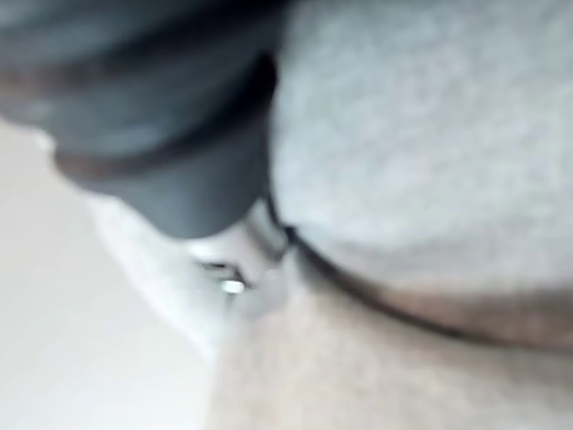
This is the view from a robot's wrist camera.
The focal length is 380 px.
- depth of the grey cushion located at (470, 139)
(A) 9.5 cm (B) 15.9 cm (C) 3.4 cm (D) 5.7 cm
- D
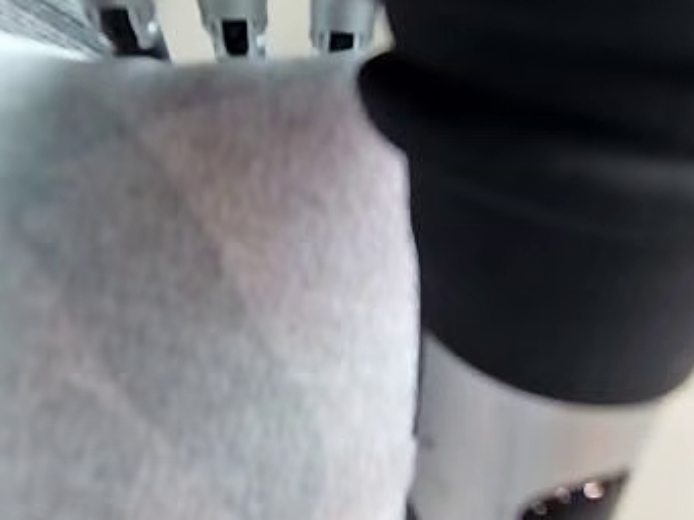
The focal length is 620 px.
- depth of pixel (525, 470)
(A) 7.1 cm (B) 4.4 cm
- A
